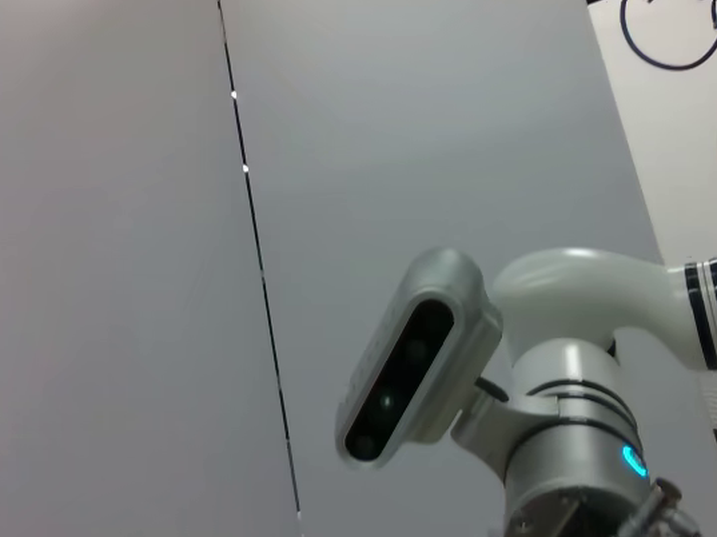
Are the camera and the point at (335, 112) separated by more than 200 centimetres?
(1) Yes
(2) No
2
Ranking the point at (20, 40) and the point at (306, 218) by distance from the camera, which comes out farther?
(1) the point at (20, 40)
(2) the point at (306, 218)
2
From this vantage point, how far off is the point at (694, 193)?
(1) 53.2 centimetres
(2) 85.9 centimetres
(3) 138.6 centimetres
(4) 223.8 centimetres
4
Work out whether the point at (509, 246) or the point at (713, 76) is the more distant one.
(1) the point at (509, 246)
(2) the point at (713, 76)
2
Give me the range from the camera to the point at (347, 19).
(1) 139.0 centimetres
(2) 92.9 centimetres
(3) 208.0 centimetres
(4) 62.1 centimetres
2
